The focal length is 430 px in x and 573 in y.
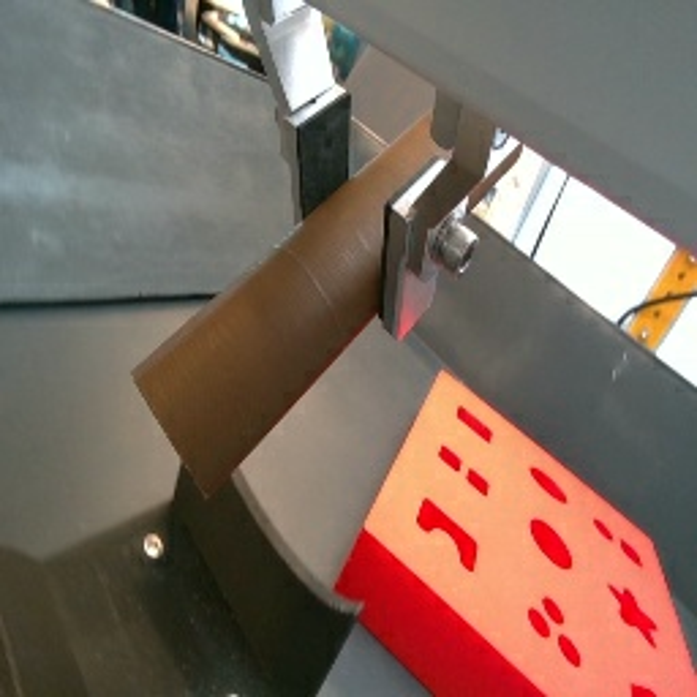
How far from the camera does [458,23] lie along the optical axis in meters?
0.067

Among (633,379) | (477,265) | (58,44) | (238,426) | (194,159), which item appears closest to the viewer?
(238,426)

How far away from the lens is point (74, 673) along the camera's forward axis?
0.177 m

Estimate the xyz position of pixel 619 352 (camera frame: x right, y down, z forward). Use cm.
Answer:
(32.5, 0.4, 49.0)

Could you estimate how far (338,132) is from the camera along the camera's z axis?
13.4 centimetres

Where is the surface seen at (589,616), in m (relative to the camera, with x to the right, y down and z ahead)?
(0.167, 0.135, 0.281)

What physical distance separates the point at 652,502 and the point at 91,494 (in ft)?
1.763

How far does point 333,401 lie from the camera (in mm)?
412

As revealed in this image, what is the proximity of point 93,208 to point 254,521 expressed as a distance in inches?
10.52

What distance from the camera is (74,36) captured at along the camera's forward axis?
36.1cm

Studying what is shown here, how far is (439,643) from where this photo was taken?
0.243m

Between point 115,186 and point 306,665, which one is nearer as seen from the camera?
point 306,665

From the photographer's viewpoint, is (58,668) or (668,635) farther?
(668,635)

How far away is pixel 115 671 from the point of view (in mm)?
186

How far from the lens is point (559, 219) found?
0.599 metres

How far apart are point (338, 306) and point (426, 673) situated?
0.207 meters

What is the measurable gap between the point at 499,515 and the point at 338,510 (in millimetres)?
119

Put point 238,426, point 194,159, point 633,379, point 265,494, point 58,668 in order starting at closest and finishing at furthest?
point 238,426 → point 58,668 → point 265,494 → point 194,159 → point 633,379

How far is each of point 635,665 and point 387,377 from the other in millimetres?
290

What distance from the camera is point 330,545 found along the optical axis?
294mm

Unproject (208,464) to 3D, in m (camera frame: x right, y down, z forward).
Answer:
(-0.034, 0.022, 0.109)

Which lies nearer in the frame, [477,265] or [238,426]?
[238,426]

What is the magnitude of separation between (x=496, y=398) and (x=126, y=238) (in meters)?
0.447
